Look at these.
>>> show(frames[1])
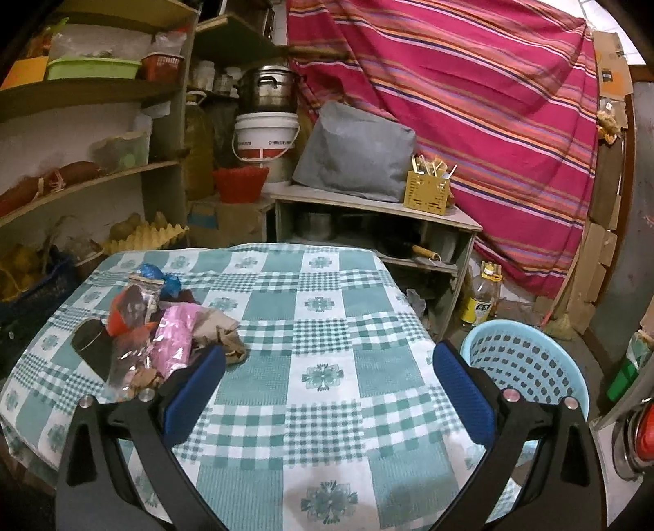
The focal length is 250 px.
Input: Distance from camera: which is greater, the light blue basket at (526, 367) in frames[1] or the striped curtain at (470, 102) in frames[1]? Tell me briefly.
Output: I think the striped curtain.
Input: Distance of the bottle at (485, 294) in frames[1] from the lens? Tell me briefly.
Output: 103.1 centimetres.
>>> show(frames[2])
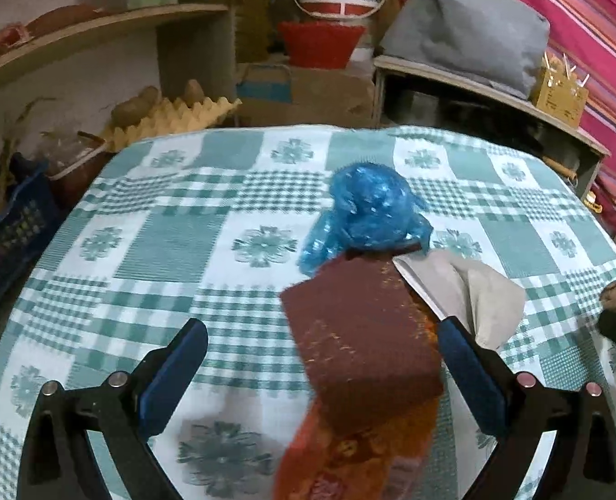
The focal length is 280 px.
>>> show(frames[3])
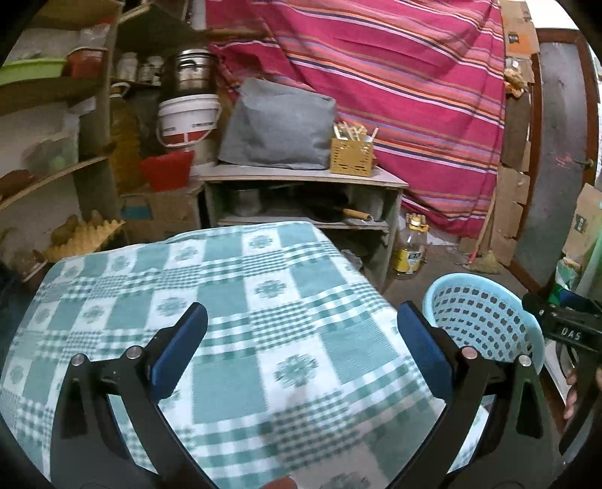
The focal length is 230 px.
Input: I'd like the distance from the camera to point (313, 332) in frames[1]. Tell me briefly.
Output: Estimated at 34.6 centimetres.
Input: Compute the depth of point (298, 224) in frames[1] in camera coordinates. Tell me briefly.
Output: Approximately 102.3 centimetres.
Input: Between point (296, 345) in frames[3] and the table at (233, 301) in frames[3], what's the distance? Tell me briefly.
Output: About 11.9 centimetres.
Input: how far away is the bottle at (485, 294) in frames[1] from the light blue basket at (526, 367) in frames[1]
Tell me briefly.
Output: About 80.6 centimetres.
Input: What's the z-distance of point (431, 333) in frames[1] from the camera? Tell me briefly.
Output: Close to 104.5 centimetres.
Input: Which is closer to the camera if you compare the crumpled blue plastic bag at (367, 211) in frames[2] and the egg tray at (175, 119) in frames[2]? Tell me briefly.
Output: The crumpled blue plastic bag is closest.
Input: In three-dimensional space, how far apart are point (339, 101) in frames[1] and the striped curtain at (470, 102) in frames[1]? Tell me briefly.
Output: I get 63.5 centimetres.
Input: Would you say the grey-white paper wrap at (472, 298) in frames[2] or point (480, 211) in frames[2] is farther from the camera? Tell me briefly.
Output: That's point (480, 211) in frames[2].
